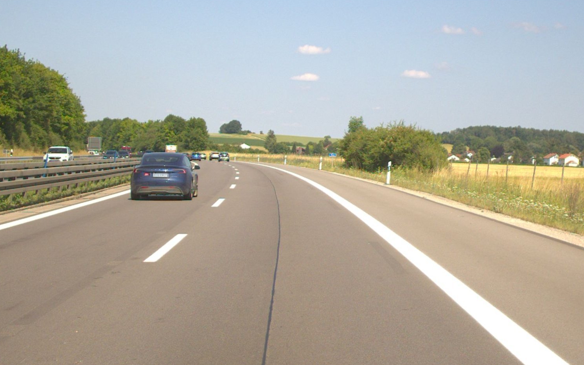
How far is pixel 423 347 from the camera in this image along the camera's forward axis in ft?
34.1

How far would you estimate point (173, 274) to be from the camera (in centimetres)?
1616

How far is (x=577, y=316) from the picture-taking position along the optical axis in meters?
12.2

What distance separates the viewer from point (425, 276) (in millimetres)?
15963

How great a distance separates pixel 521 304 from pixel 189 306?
3221mm

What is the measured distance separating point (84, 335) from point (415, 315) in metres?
3.12

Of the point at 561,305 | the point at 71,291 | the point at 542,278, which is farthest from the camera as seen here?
the point at 542,278

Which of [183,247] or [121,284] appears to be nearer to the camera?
[121,284]

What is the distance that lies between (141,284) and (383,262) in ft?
13.6

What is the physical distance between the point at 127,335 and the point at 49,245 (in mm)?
9894

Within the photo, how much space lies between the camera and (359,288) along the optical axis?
577 inches

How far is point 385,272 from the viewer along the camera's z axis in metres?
16.4

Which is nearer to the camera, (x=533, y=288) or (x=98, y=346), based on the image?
(x=98, y=346)

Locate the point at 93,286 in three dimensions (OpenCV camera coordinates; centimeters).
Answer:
(-218, 113, 1478)

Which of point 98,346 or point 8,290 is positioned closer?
point 98,346

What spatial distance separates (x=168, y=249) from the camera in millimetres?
19822

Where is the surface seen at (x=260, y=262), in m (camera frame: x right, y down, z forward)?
(-0.42, 1.05, 17.69)

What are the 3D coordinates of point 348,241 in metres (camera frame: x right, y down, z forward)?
(0.92, 0.95, 21.85)

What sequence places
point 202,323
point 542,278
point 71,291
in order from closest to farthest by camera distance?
point 202,323 → point 71,291 → point 542,278

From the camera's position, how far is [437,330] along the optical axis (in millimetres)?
11244

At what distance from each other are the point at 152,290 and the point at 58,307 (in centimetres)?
173

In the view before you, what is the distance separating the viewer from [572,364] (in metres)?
9.51

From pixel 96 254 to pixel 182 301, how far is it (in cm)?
576
